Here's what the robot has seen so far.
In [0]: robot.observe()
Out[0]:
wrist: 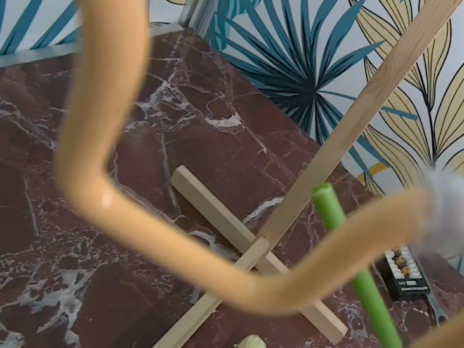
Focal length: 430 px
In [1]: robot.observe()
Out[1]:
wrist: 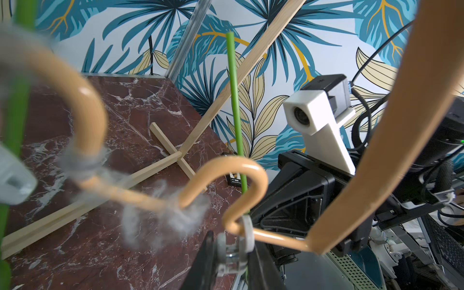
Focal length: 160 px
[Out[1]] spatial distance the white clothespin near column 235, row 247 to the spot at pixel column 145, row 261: 35.4 cm
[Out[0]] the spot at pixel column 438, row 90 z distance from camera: 63.8 cm
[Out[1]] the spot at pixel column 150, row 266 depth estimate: 33.4 cm
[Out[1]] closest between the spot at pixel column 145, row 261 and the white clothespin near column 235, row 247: the white clothespin near column 235, row 247
